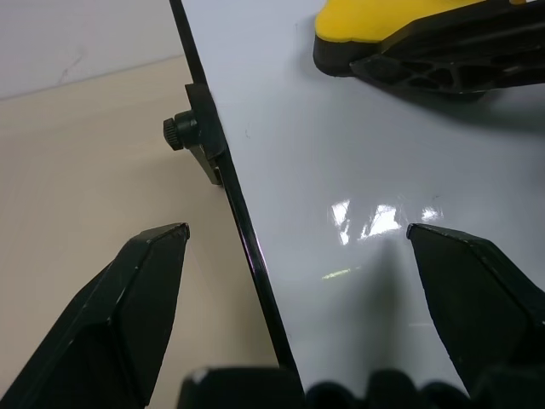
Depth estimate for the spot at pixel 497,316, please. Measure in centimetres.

around 6.7 cm

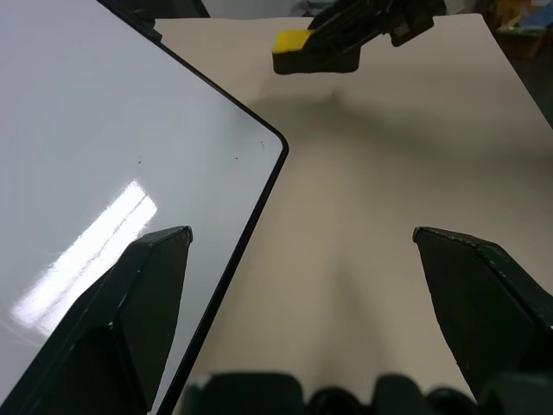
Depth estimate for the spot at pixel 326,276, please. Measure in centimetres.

around 17.4 cm

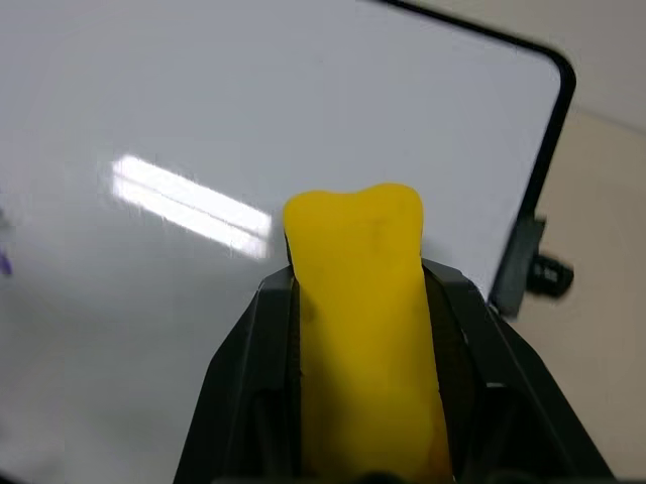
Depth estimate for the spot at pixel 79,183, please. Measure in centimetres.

around 11.4 cm

